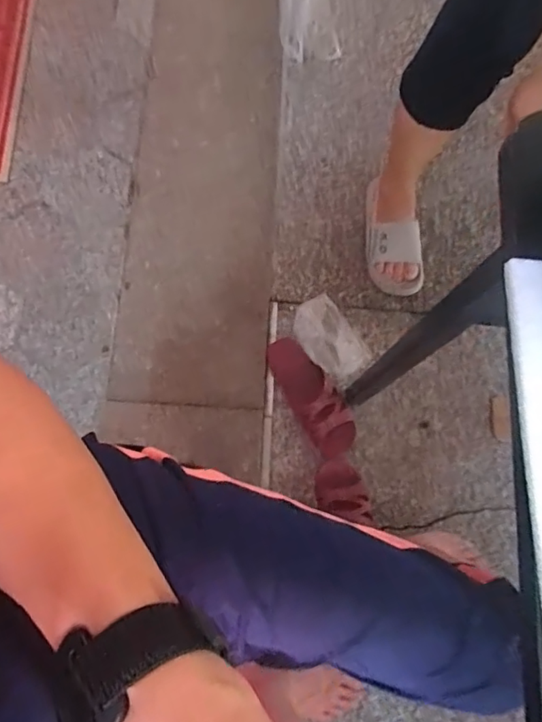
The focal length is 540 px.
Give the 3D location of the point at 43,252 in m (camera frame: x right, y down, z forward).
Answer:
(-0.446, -0.213, 1.056)

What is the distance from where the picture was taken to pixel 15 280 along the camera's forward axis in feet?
3.41

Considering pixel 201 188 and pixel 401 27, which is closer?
pixel 201 188

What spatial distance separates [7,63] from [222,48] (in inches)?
18.43

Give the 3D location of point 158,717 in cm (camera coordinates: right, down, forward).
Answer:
(-3.5, 11.3, 16.9)

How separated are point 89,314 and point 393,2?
3.399 feet

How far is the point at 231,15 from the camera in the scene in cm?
121.7

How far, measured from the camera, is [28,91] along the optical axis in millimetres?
1154

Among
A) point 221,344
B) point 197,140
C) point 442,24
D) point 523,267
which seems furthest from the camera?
point 197,140

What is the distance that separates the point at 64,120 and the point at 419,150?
72.9 centimetres

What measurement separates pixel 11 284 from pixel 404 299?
78.7cm

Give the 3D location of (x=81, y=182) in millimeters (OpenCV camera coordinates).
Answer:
(-389, -367, 1108)

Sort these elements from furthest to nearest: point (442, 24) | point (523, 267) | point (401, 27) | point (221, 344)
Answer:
point (401, 27), point (221, 344), point (442, 24), point (523, 267)

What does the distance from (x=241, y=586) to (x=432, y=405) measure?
76.9cm

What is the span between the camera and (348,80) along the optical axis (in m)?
1.24

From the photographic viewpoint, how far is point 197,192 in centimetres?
111.5

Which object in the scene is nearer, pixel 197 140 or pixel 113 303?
pixel 113 303

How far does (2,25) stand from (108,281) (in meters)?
0.67

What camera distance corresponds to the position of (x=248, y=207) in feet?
3.66

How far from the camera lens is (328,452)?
990 mm

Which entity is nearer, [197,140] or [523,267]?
[523,267]

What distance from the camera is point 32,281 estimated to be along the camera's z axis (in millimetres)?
1041

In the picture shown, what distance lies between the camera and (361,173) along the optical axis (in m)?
1.18
